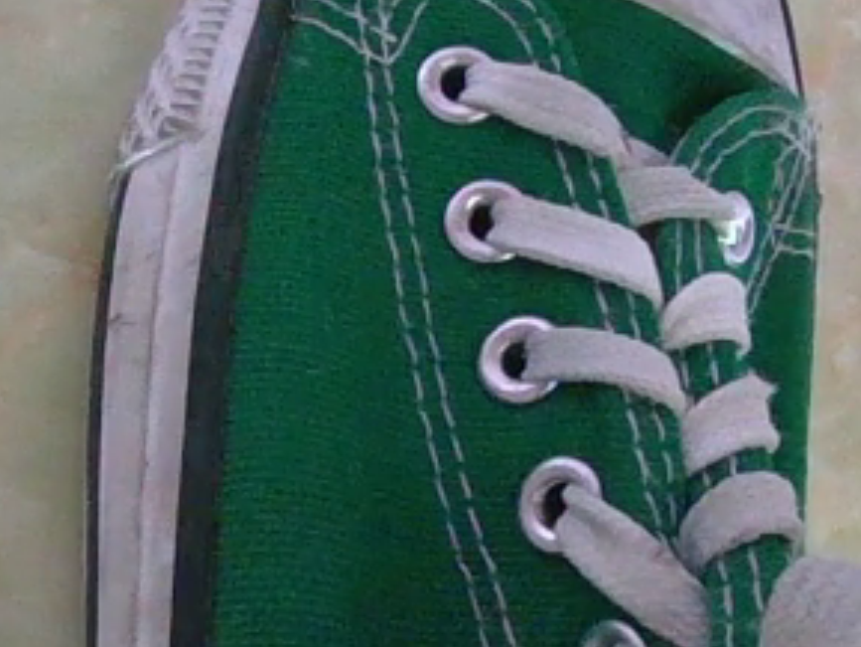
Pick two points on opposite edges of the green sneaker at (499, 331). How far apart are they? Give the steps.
Real size ≈ 8.1 cm
Edge pixels: (102, 321), (808, 340)
Size in pixels = √((808 − 102)² + (340 − 321)²) = 706 px
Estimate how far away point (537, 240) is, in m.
0.127
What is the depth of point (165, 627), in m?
0.105
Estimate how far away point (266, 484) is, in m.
0.109
